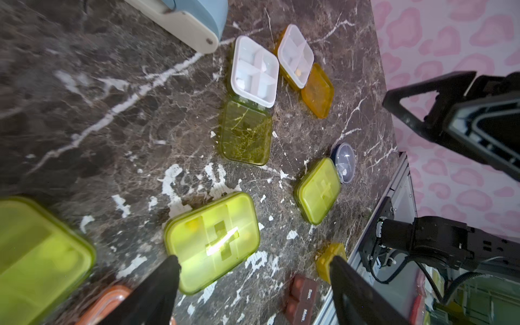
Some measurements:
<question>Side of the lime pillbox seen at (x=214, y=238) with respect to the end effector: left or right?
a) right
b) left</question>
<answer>b)</answer>
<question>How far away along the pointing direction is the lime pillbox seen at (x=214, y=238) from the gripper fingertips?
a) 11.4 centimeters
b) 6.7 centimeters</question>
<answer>b)</answer>
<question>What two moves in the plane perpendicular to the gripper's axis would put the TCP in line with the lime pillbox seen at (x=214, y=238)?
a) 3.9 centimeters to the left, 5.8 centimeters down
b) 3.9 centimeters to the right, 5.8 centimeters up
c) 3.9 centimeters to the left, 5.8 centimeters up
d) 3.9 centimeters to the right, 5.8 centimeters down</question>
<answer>a)</answer>
